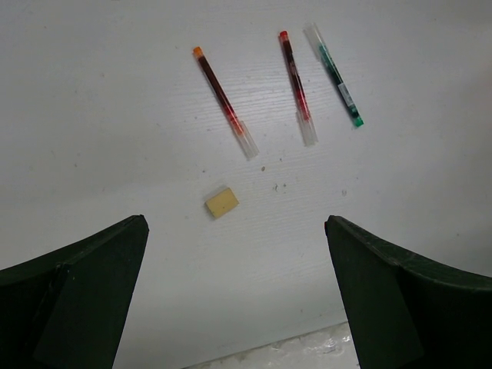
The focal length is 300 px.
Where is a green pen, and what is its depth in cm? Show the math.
Pixel: (311, 31)
Opposite edges: (308, 24), (359, 126)
Apparent size = sqrt((359 - 308)**2 + (126 - 24)**2) = 114 px
True size ~ 14.4 cm
Depth = focal length * true size / apparent size = 300 * 14.4 / 114 = 37.9 cm
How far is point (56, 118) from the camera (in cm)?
31.9
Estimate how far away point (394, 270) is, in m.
0.083
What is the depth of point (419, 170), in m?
0.401
